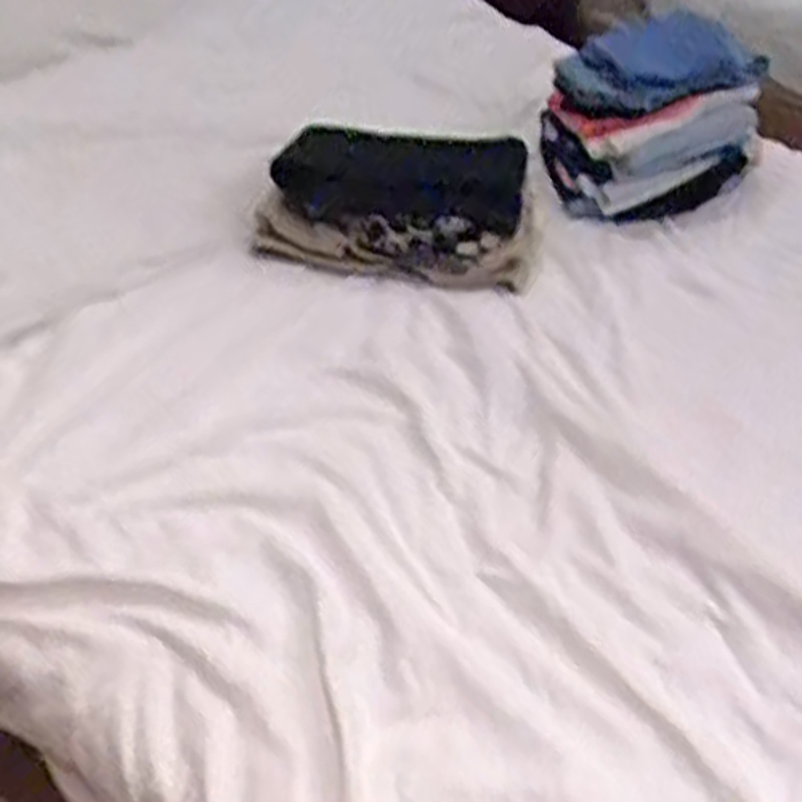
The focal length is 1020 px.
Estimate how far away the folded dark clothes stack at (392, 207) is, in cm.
135.2
